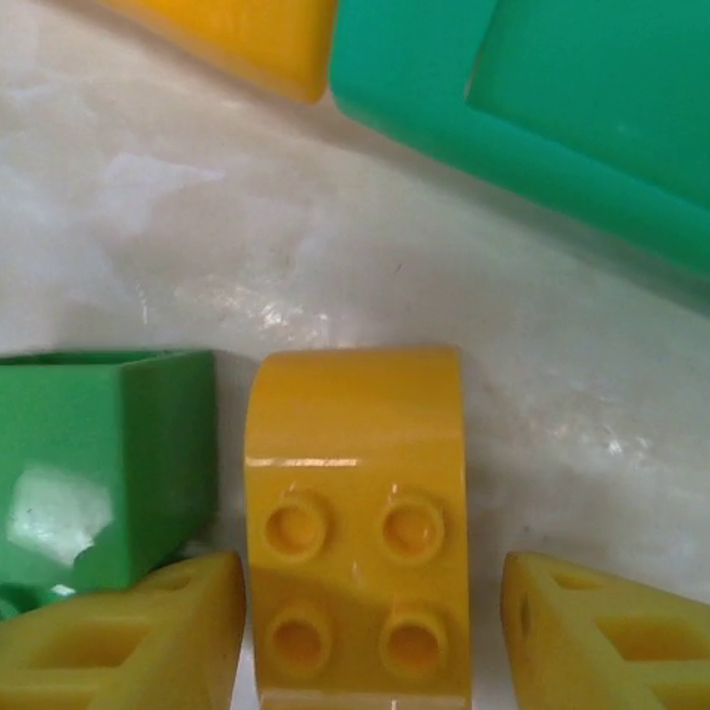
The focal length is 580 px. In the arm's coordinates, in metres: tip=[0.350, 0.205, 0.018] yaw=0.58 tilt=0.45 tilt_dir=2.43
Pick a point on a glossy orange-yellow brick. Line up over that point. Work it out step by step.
Glossy orange-yellow brick: at (355, 518)
Where the gripper would land: (373, 581)
Offset right in the image ≈ -0.001 m
Offset up in the image ≈ 0.014 m
Image right, in the arm's axes = (cos(yaw), sin(yaw)) = (cos(0.58), sin(0.58)) = (0.836, 0.548)
Image up, in the arm's axes = (-sin(yaw), cos(yaw)) = (-0.548, 0.836)
Move = offset right × image right + offset up × image up = -0.001 × (0.836, 0.548) + 0.014 × (-0.548, 0.836) = (-0.009, 0.011) m
Goal = tip + move = (0.350, 0.205) + (-0.009, 0.011) = (0.341, 0.216) m
Length of the move = √((-0.009)² + 0.011²) = 0.014 m
Lined up before the move (within 0.02 m)? 0.014 < 0.02, so yes
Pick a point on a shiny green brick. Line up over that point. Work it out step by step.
Shiny green brick: at (59, 459)
Where the gripper would land: (373, 581)
Offset right in the image ≈ -0.038 m
Offset up in the image ≈ 0.022 m
Image right, in the arm's axes = (cos(yaw), sin(yaw)) = (cos(0.58), sin(0.58)) = (0.836, 0.548)
Image up, in the arm's axes = (-sin(yaw), cos(yaw)) = (-0.548, 0.836)
Move = offset right × image right + offset up × image up = -0.038 × (0.836, 0.548) + 0.022 × (-0.548, 0.836) = (-0.044, -0.002) m
Goal = tip + move = (0.350, 0.205) + (-0.044, -0.002) = (0.306, 0.203) m
Length of the move = √((-0.044)² + (-0.002)²) = 0.044 m
Lined up before the move (within 0.02 m)? 0.044 ≥ 0.02, so no
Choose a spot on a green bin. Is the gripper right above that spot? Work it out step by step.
Green bin: at (607, 133)
Where the gripper would land: (373, 581)
Offset right in the image ≈ 0.028 m
Offset up in the image ≈ 0.058 m
Image right, in the arm's axes = (cos(yaw), sin(yaw)) = (cos(0.58), sin(0.58)) = (0.836, 0.548)
Image up, in the arm's axes = (-sin(yaw), cos(yaw)) = (-0.548, 0.836)
Move = offset right × image right + offset up × image up = 0.028 × (0.836, 0.548) + 0.058 × (-0.548, 0.836) = (-0.008, 0.064) m
Goal = tip + move = (0.350, 0.205) + (-0.008, 0.064) = (0.342, 0.269) m
Length of the move = √((-0.008)² + 0.064²) = 0.064 m
Lined up (within 0.02 m)? 0.064 ≥ 0.02, so no
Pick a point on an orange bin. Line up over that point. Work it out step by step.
Orange bin: at (252, 37)
Where the gripper would land: (373, 581)
Offset right in the image ≈ -0.010 m
Offset up in the image ≈ 0.072 m
Image right, in the arm's axes = (cos(yaw), sin(yaw)) = (cos(0.58), sin(0.58)) = (0.836, 0.548)
Image up, in the arm's axes = (-sin(yaw), cos(yaw)) = (-0.548, 0.836)
Move = offset right × image right + offset up × image up = -0.010 × (0.836, 0.548) + 0.072 × (-0.548, 0.836) = (-0.048, 0.055) m
Goal = tip + move = (0.350, 0.205) + (-0.048, 0.055) = (0.302, 0.260) m
Length of the move = √((-0.048)² + 0.055²) = 0.073 m
Lined up before the move (within 0.02 m)? 0.073 ≥ 0.02, so no
